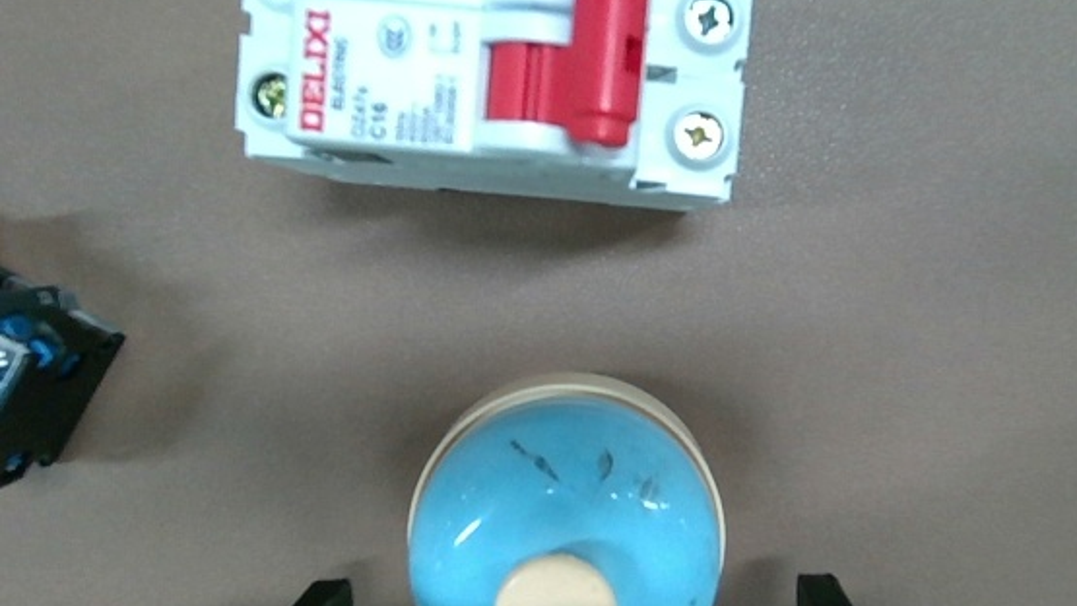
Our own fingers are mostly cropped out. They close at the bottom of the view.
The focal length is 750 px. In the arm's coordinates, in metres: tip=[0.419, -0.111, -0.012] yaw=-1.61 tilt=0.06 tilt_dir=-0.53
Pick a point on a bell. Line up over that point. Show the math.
Bell: pixel (563, 577)
Where the gripper would land: (575, 591)
Gap right in the picture ≈ -0.001 m
Gap up in the picture ≈ 0.020 m
Picture right, in the arm's axes = (cos(yaw), sin(yaw)) = (cos(-1.61), sin(-1.61)) = (-0.039, -0.999)
Picture up, in the arm's axes = (-sin(yaw), cos(yaw)) = (0.999, -0.039)
Move = gap right × picture right + gap up × picture up = -0.001 × (-0.039, -0.999) + 0.020 × (0.999, -0.039) = (0.020, 0.000) m
Goal = tip + move = (0.419, -0.111) + (0.020, 0.000) = (0.439, -0.111) m
Length of the move = √(0.020² + 0.000²) = 0.02000 m
Lined up before moving (within 0.02 m)? 0.02000 ≥ 0.02, so no
